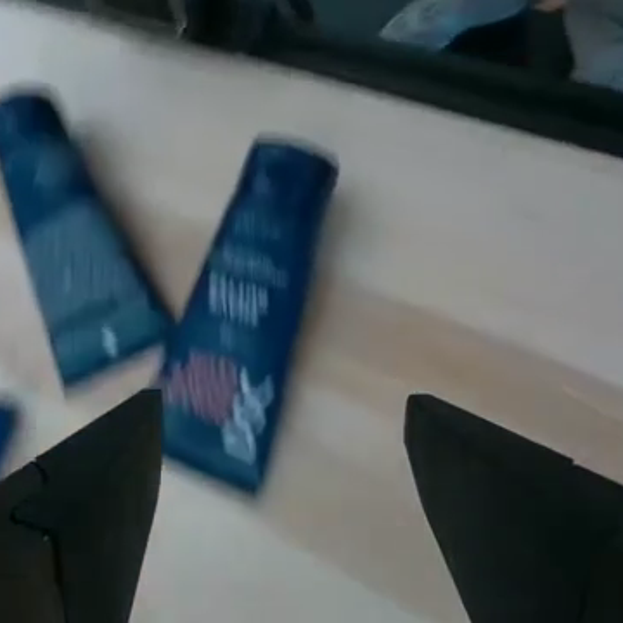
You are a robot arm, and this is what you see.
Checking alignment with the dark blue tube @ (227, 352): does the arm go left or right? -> Left
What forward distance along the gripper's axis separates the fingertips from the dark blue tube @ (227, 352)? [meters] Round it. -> 0.06 meters
